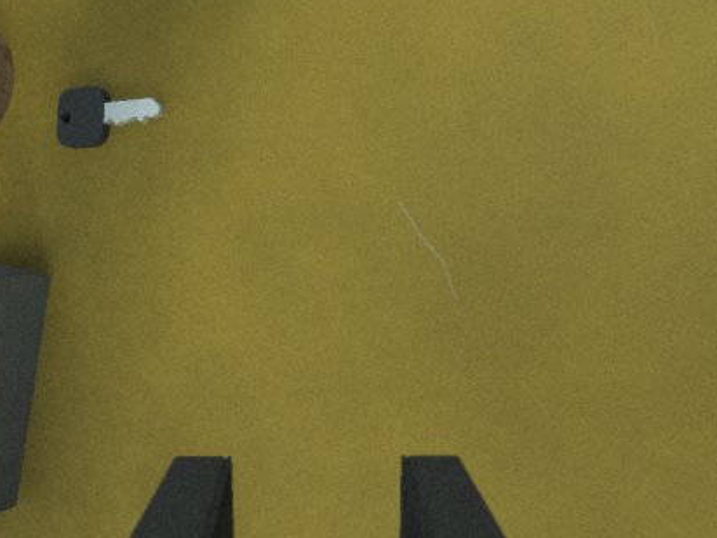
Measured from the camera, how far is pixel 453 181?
6.77 inches

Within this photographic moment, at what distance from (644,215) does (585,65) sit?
3.9 centimetres

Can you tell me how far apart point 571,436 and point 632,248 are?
0.047 meters

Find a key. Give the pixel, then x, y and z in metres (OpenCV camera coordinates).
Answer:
(98, 115), at (-0.087, -0.051, 0.209)

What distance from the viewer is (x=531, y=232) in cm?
16.5

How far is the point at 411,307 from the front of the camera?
17.6 cm

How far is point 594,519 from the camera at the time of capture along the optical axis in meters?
0.160

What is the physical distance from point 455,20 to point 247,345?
0.109 meters

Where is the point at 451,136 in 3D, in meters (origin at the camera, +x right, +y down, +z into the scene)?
(0.025, -0.035, 0.172)

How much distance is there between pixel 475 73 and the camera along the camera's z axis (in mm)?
170

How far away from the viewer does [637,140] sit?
15.7 centimetres

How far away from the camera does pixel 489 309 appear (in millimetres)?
169

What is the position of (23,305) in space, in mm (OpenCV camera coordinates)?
(-113, 12, 211)

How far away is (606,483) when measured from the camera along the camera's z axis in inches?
6.27
